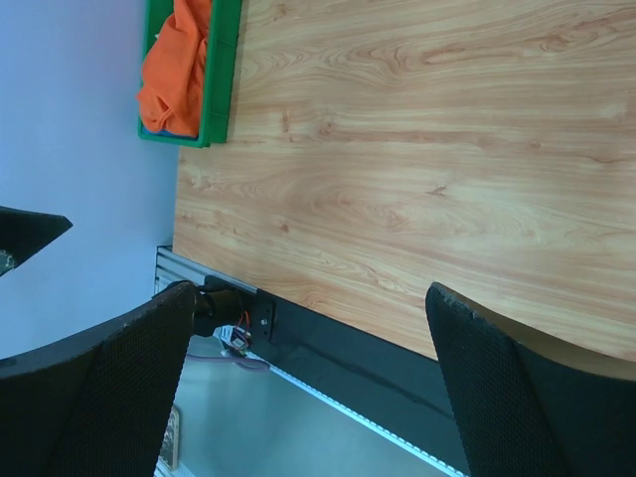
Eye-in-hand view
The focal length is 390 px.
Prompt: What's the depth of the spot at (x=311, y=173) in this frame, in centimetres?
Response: 58.9

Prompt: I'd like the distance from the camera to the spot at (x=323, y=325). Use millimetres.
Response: 583

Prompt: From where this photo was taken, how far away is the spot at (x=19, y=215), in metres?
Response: 0.352

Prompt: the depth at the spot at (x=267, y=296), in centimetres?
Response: 66.1

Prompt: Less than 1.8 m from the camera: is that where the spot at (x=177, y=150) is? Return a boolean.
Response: true

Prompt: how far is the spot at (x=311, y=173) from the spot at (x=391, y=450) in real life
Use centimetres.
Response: 40.5

